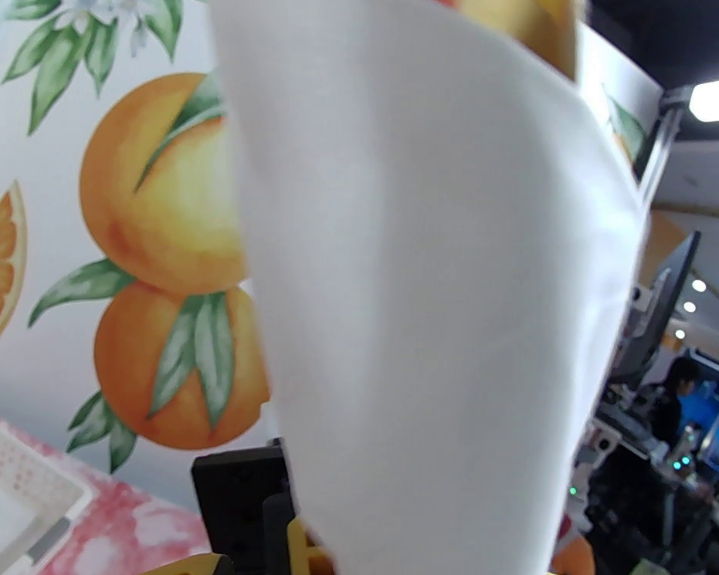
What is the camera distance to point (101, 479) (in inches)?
24.68

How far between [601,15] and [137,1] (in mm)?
2974

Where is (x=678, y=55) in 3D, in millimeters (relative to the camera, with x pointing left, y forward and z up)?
(-2106, 2641, 1561)

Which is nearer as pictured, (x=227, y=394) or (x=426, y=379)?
(x=426, y=379)

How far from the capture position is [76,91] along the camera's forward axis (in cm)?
60.3

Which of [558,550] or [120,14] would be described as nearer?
[120,14]

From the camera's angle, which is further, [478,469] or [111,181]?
[111,181]

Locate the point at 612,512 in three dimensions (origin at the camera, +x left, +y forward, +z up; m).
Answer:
(-1.828, 3.130, -1.565)

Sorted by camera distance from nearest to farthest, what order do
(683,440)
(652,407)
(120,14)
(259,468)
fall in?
(259,468)
(120,14)
(683,440)
(652,407)

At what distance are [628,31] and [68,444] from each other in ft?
11.360

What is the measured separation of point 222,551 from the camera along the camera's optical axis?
0.158 metres

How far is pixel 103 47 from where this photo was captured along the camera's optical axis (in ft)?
1.958

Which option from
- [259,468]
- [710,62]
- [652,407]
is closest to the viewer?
[259,468]

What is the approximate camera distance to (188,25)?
612mm

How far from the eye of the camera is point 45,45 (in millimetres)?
579

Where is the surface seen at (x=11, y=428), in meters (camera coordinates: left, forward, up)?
(0.506, 0.608, -0.199)

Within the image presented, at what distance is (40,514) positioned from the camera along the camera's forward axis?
48.1cm

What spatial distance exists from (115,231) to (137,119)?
0.513 feet

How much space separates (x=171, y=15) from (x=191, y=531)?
0.709 metres

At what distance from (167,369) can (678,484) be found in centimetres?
338.7

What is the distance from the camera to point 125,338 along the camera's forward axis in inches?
26.67

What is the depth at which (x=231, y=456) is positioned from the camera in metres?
0.158

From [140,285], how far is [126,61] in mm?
315
